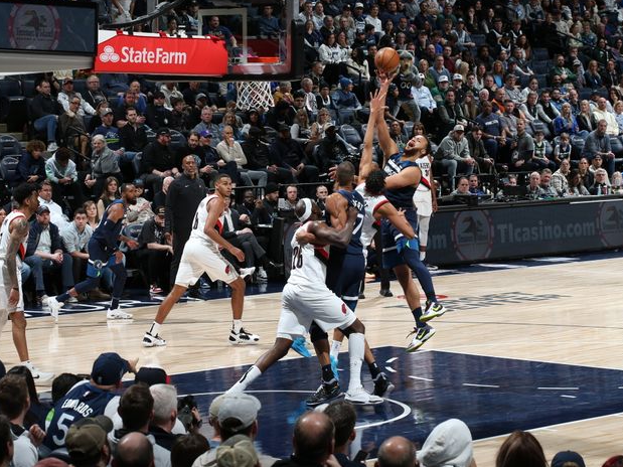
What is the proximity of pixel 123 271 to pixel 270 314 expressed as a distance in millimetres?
1867

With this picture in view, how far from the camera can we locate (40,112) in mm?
19054

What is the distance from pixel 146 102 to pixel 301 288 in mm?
11448

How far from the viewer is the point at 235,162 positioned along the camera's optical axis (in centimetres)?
1921

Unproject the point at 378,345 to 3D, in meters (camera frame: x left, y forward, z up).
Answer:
(-0.69, 12.73, -1.15)

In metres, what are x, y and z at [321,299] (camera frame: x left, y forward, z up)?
(-0.08, 9.44, -0.50)

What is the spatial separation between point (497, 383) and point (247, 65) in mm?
5194

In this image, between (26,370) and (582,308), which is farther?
(582,308)

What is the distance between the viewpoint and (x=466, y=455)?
225 inches

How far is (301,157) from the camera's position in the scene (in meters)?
21.0

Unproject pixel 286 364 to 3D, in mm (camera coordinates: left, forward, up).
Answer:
(240, 11807, -1254)

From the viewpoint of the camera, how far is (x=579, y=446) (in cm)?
804

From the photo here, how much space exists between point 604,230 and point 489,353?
11.5 metres

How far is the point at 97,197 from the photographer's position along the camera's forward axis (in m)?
17.8

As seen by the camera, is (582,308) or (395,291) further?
(395,291)

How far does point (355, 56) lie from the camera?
80.8 feet

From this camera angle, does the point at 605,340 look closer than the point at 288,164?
Yes

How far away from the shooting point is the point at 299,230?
9.46m

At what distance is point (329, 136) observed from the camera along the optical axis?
20.9 meters

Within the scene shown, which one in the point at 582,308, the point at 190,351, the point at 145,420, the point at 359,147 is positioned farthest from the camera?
the point at 359,147

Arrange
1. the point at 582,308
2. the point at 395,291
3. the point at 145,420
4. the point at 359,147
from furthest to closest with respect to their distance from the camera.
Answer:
the point at 359,147 > the point at 395,291 > the point at 582,308 > the point at 145,420

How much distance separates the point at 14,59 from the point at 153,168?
27.6 ft

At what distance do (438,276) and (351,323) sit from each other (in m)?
9.77
